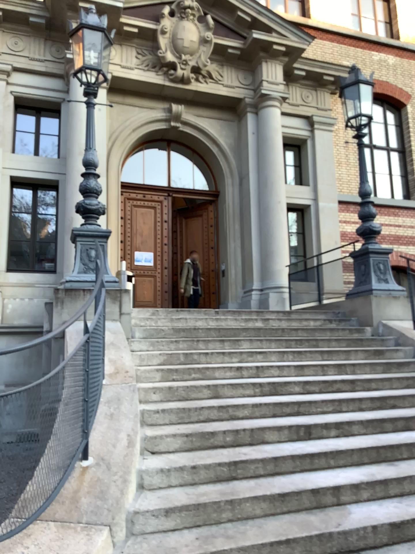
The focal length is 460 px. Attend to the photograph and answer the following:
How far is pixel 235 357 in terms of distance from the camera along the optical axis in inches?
194

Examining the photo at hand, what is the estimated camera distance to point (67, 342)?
8.65 ft

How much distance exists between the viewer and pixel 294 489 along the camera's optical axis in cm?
298

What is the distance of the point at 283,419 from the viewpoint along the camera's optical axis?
381 cm

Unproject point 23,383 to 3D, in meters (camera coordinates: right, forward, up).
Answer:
(-0.92, 2.31, -0.56)

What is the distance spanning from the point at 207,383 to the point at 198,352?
71cm

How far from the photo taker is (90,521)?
2363mm

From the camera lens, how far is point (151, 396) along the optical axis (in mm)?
3902

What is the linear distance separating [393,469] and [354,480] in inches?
13.0

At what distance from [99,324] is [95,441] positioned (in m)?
0.81

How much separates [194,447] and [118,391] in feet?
2.66

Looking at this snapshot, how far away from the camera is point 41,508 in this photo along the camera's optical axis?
7.87ft

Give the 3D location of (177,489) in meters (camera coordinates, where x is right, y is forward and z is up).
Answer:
(-0.18, 2.88, -1.37)

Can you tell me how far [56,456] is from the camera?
2465 mm

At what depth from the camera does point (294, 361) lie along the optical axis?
497cm

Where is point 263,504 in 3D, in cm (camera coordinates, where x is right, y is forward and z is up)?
(36, 287, -146)
